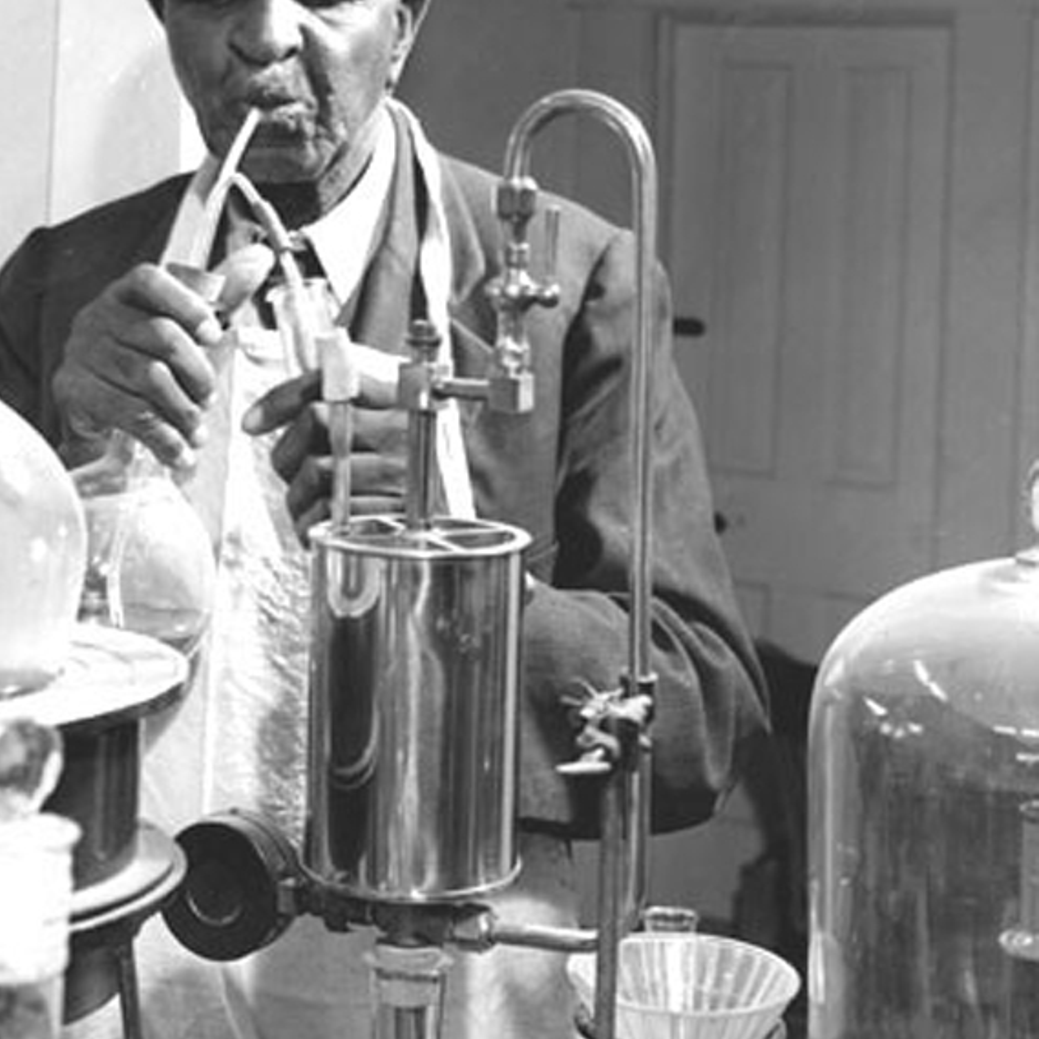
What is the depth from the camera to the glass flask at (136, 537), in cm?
132.9
